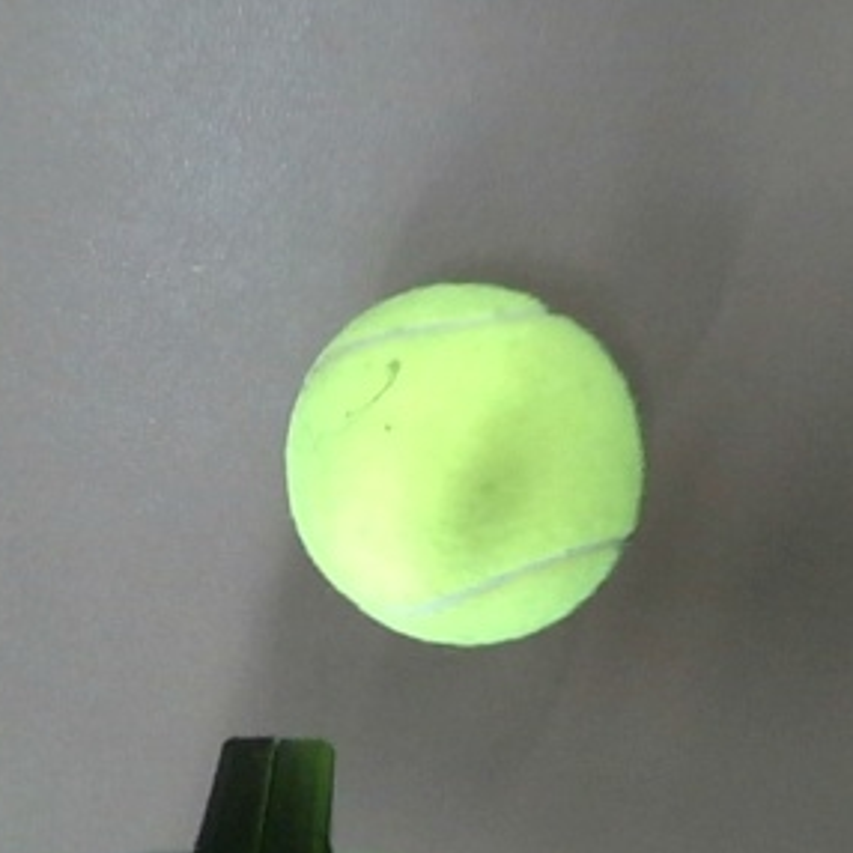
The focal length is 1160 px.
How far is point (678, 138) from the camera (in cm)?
23.6
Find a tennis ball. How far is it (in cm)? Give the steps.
Pixel: (466, 436)
Edges: (465, 284), (465, 642)
Size in the image = 642 - 284 = 358 px
Physical size ~ 6.6 cm
Depth = focal length * physical size / size in the image = 1160 * 6.6 / 358 = 21.4 cm
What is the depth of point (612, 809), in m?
0.253
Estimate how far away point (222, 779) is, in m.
0.148
